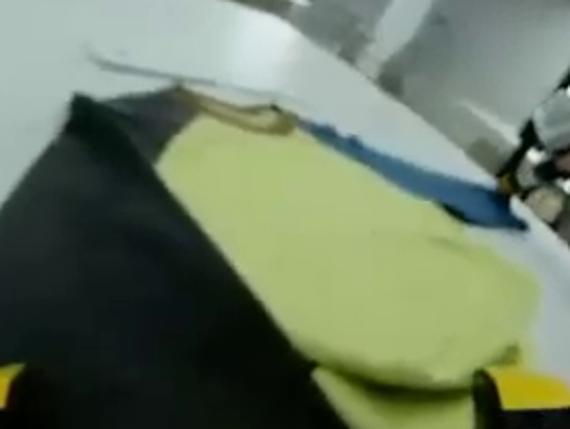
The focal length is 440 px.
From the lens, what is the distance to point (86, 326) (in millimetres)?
133

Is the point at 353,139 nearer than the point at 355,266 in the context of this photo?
No

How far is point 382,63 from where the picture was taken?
13.006 feet

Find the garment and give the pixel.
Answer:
(253, 326)

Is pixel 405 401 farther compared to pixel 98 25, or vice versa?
pixel 98 25

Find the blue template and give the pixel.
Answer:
(430, 185)

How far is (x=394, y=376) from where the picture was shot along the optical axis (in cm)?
17.1

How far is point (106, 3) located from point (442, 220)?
0.507 meters

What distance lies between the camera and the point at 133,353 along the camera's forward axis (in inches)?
5.31

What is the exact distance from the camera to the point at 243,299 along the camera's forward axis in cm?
17.4

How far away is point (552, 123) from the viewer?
529mm

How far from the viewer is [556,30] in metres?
3.727

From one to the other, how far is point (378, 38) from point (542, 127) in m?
3.870

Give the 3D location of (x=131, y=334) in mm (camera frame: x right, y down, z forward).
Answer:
(-51, 41, 140)

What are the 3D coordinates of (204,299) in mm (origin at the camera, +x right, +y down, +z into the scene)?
(-31, 33, 166)

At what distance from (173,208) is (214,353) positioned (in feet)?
0.263

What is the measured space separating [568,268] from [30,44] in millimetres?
767

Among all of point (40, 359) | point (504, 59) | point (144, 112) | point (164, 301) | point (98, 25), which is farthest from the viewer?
point (504, 59)

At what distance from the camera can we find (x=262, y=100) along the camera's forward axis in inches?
18.28
